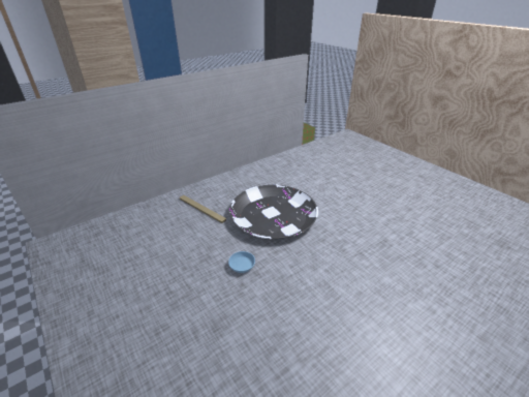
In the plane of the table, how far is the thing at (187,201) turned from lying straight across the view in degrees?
39 deg

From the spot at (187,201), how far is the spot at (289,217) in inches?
10 in

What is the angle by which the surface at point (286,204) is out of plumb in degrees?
89 deg

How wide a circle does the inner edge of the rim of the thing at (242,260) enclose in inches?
2 in

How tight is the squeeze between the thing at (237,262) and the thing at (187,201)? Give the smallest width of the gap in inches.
5 in

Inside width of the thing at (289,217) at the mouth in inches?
8 in

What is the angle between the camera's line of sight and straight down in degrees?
55 deg

